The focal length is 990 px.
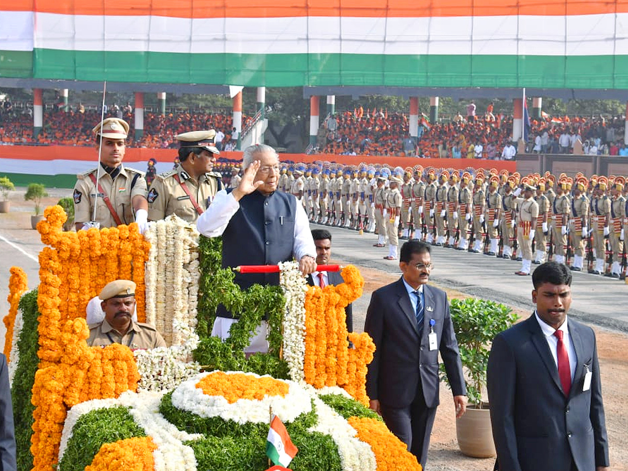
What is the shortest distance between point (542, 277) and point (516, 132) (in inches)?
1618

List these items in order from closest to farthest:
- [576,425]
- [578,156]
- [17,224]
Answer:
1. [576,425]
2. [17,224]
3. [578,156]

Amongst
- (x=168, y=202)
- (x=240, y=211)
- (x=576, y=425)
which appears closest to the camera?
(x=576, y=425)

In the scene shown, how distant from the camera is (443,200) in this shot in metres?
26.2

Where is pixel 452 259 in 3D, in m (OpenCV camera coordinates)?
(3.23, 0.56, 23.12)

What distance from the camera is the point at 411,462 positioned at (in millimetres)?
4809

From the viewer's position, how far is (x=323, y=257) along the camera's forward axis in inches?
313

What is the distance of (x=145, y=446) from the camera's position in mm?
4477

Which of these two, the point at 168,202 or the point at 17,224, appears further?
the point at 17,224

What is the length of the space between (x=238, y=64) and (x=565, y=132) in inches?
585

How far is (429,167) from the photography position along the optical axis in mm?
37719

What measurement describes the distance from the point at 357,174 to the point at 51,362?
27318mm

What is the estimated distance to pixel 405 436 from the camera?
616 centimetres

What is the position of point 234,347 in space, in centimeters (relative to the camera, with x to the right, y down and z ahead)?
(-44, 62, 546)

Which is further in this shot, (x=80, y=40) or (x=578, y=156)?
(x=80, y=40)

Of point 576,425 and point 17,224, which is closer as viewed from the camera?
point 576,425

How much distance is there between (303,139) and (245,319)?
4994 cm

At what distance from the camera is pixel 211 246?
5660 mm

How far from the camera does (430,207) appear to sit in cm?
2683

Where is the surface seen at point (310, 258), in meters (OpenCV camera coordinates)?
(-0.02, 0.13, 5.60)

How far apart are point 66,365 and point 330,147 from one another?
141 feet

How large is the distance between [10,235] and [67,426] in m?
21.6

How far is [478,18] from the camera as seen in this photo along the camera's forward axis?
43.1 metres
